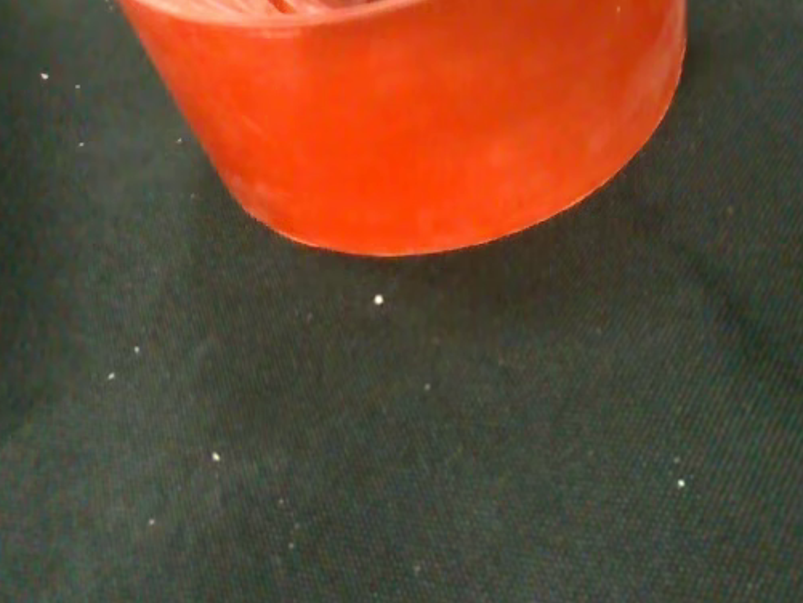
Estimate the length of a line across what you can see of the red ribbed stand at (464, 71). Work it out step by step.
True size ≈ 8.5 cm
Opposite edges: (170, 88), (680, 60)
Size in pixels = √((680 - 170)² + (88 - 60)²) = 511 px
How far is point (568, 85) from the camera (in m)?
0.143
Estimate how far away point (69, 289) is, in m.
0.177
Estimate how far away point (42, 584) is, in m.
0.141
